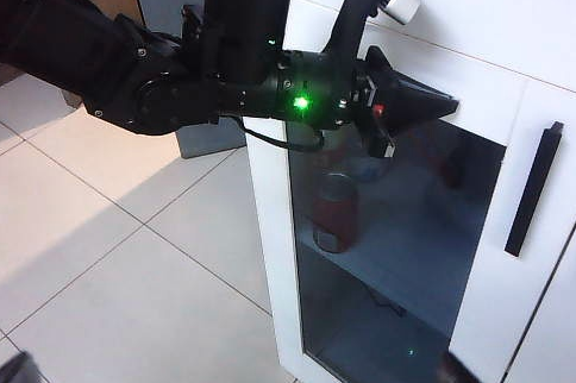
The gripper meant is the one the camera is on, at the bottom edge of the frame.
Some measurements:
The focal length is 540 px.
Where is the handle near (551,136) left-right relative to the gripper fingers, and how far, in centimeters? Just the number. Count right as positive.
20.2
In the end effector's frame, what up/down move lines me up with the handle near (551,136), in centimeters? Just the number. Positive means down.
11.6
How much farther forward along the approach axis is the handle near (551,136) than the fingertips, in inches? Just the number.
11.5
